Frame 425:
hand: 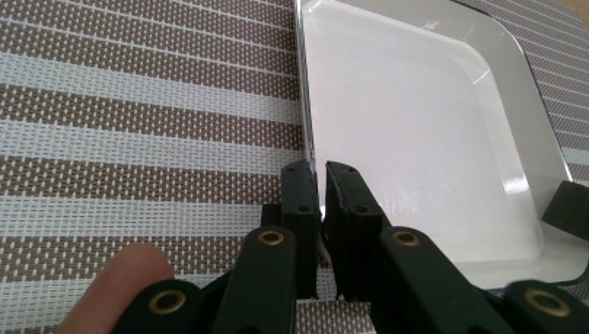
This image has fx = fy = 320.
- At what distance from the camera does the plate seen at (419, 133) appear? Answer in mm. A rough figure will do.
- 160 millimeters
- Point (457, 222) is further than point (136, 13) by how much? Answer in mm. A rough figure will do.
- 30 millimeters
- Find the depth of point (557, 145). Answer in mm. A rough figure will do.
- 174 millimeters
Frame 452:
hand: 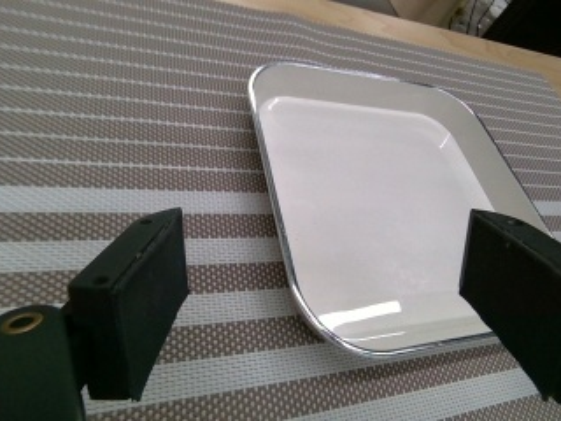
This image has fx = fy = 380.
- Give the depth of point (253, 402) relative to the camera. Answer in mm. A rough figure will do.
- 126 millimeters
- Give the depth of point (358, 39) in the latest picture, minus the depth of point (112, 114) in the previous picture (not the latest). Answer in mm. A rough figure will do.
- 173 millimeters
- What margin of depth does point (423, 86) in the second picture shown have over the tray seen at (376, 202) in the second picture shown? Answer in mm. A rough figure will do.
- 40 millimeters
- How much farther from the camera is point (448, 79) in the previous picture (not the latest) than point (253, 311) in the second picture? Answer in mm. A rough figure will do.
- 42 millimeters
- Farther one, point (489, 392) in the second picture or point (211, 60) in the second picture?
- point (211, 60) in the second picture
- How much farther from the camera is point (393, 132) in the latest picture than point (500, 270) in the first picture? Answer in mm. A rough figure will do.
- 84 millimeters
